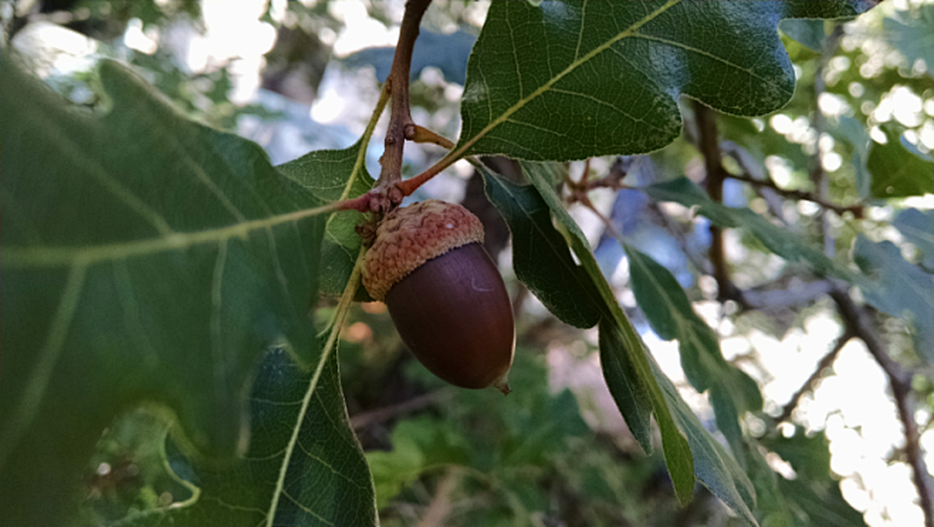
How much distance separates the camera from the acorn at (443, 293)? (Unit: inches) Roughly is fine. 3 in
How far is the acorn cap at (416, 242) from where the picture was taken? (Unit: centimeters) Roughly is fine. 7 cm
